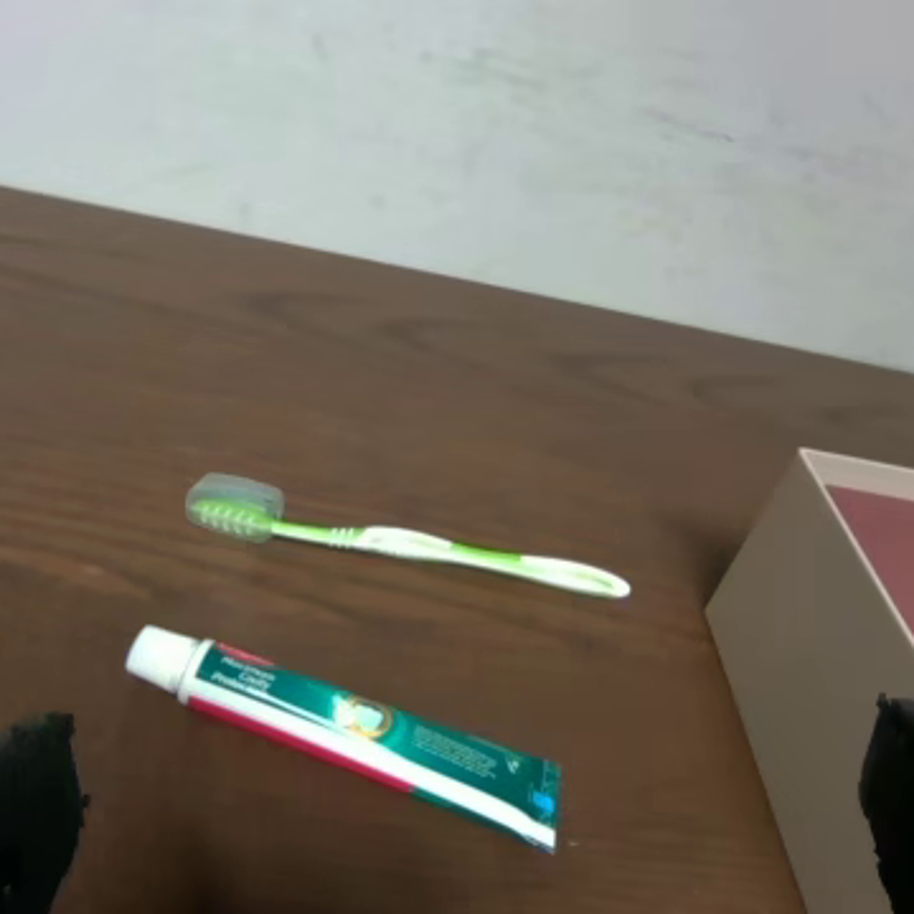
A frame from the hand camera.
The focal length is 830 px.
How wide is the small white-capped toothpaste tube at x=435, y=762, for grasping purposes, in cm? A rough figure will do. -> I'd say 2 cm.
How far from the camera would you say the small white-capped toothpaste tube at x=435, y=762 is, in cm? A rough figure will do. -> About 26 cm from the camera.
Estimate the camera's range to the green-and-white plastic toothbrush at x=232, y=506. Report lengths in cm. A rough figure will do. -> Depth: 33 cm.
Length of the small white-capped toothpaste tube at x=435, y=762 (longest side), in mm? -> 144 mm, roughly.
